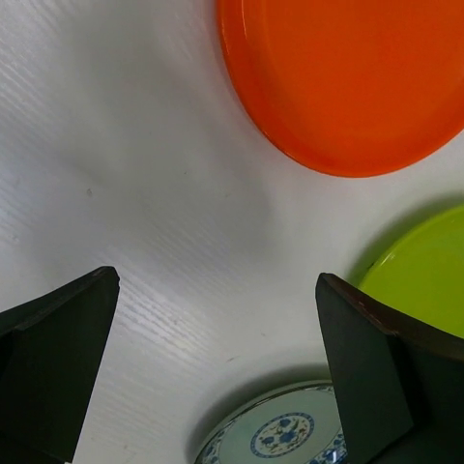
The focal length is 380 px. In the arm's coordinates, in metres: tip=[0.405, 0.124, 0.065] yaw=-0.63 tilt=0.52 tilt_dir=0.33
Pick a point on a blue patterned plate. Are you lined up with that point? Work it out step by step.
Blue patterned plate: pixel (289, 427)
Going straight down, the gripper lands at: (189, 228)
Offset right in the image ≈ 0.071 m
Offset up in the image ≈ -0.182 m
Image right, in the arm's axes = (cos(yaw), sin(yaw)) = (cos(-0.63), sin(-0.63)) = (0.808, -0.589)
Image up, in the arm's axes = (-sin(yaw), cos(yaw)) = (0.589, 0.808)
Move = offset right × image right + offset up × image up = 0.071 × (0.808, -0.589) + (-0.182) × (0.589, 0.808) = (-0.050, -0.189) m
Goal = tip + move = (0.405, 0.124) + (-0.050, -0.189) = (0.355, -0.065) m
Length of the move = √((-0.050)² + (-0.189)²) = 0.196 m
Lined up (within 0.02 m)? 0.196 ≥ 0.02, so no
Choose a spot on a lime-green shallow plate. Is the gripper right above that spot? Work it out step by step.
Lime-green shallow plate: pixel (458, 273)
Going straight down, the gripper lands at: (189, 228)
Offset right in the image ≈ 0.183 m
Offset up in the image ≈ -0.056 m
Image right, in the arm's axes = (cos(yaw), sin(yaw)) = (cos(-0.63), sin(-0.63)) = (0.808, -0.589)
Image up, in the arm's axes = (-sin(yaw), cos(yaw)) = (0.589, 0.808)
Move = offset right × image right + offset up × image up = 0.183 × (0.808, -0.589) + (-0.056) × (0.589, 0.808) = (0.115, -0.153) m
Goal = tip + move = (0.405, 0.124) + (0.115, -0.153) = (0.520, -0.029) m
Length of the move = √(0.115² + (-0.153)²) = 0.191 m
Lined up (within 0.02 m)? 0.191 ≥ 0.02, so no
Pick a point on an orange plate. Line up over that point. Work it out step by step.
Orange plate: pixel (358, 86)
Going straight down, the gripper lands at: (189, 228)
Offset right in the image ≈ 0.081 m
Offset up in the image ≈ 0.065 m
Image right, in the arm's axes = (cos(yaw), sin(yaw)) = (cos(-0.63), sin(-0.63)) = (0.808, -0.589)
Image up, in the arm's axes = (-sin(yaw), cos(yaw)) = (0.589, 0.808)
Move = offset right × image right + offset up × image up = 0.081 × (0.808, -0.589) + 0.065 × (0.589, 0.808) = (0.104, 0.005) m
Goal = tip + move = (0.405, 0.124) + (0.104, 0.005) = (0.509, 0.129) m
Length of the move = √(0.104² + 0.005²) = 0.104 m
Lined up before the move (within 0.02 m)? 0.104 ≥ 0.02, so no
